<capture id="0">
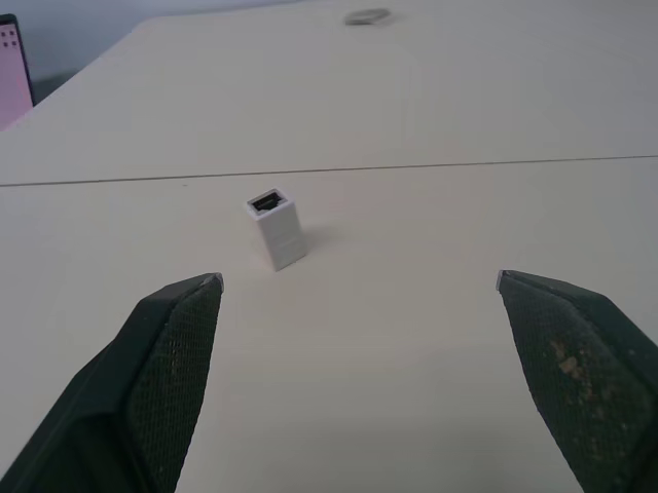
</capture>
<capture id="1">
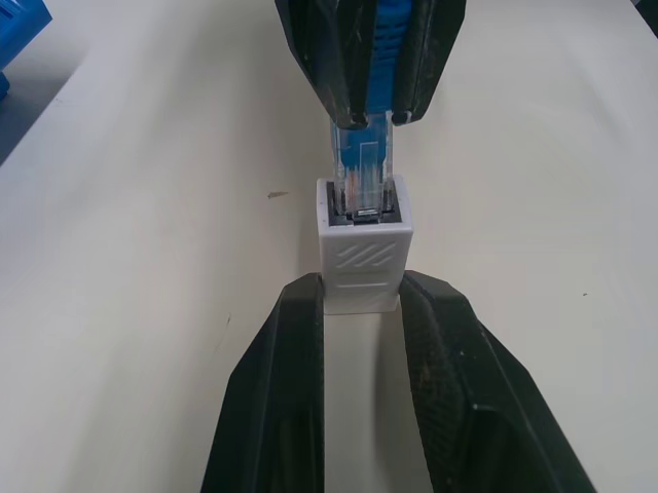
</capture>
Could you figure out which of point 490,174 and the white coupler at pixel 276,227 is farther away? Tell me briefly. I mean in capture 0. Point 490,174 is further away.
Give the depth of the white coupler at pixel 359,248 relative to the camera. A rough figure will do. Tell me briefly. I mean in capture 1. It's about 9 cm away.
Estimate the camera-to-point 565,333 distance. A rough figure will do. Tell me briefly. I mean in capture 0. Looks like 7 cm.
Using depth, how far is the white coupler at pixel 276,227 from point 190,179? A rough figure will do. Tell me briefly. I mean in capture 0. About 12 cm.
